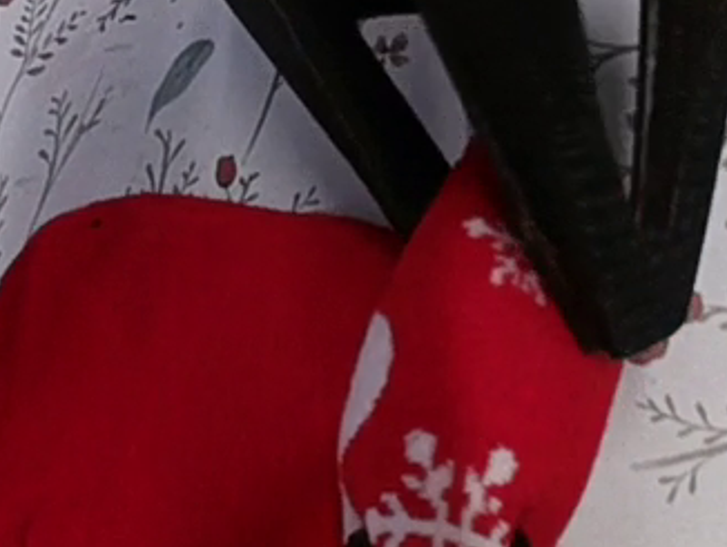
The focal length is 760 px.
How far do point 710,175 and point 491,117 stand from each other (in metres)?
0.04

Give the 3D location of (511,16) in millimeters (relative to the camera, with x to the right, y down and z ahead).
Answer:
(15, -26, 73)

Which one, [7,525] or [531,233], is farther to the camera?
[7,525]

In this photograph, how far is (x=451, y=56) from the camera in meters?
0.08

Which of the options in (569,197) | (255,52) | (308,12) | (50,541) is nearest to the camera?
(569,197)

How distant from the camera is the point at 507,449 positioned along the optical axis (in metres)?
0.09

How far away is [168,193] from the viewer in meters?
0.17

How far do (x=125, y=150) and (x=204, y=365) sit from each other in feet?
0.21

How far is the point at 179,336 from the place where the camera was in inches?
5.79

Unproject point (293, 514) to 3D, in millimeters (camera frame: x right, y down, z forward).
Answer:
(-12, 41, 125)

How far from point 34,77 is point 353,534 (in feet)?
0.56

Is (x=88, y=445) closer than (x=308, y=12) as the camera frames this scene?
No

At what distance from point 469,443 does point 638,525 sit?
0.152 feet

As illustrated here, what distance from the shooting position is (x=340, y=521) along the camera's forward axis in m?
0.12

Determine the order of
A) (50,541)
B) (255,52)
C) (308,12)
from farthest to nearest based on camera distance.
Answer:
(255,52) → (50,541) → (308,12)

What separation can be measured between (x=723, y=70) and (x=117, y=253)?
12.5cm

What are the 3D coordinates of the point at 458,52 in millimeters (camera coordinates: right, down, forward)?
(10, -24, 80)

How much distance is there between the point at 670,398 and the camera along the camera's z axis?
0.387 feet

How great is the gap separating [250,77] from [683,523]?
0.436 ft

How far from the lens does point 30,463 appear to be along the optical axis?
0.15m

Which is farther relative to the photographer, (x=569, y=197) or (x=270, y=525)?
(x=270, y=525)

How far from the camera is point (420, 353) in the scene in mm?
93

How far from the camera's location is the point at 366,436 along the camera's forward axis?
9.0 centimetres
